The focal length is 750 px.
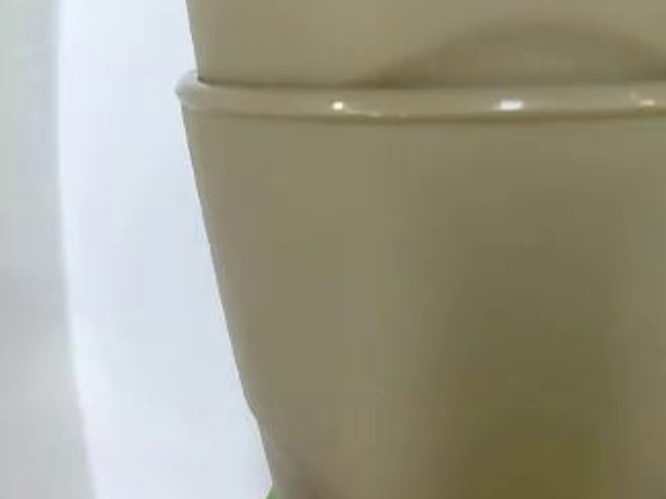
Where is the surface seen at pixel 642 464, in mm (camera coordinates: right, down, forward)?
(31, 22, 69)

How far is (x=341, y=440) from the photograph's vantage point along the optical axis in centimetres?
7.6

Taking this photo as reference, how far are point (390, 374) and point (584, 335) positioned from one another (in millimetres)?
18

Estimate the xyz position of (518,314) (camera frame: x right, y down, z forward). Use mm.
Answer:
(16, 6, 62)

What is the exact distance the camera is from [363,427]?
0.073 metres

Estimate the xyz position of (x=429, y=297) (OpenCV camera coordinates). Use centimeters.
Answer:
(0.8, 0.4, 6.3)

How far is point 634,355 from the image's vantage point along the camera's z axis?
0.208 feet

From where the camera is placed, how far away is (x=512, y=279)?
61mm

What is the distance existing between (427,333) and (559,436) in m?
0.017

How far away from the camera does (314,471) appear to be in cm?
8.1

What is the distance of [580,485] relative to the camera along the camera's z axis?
7.0 centimetres

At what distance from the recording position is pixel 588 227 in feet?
0.190

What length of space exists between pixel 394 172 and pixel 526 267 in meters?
0.013

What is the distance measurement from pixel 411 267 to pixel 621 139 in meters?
0.020

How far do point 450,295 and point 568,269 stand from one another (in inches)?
0.40

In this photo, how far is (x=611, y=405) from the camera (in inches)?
2.59

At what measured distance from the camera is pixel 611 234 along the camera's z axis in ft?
0.190
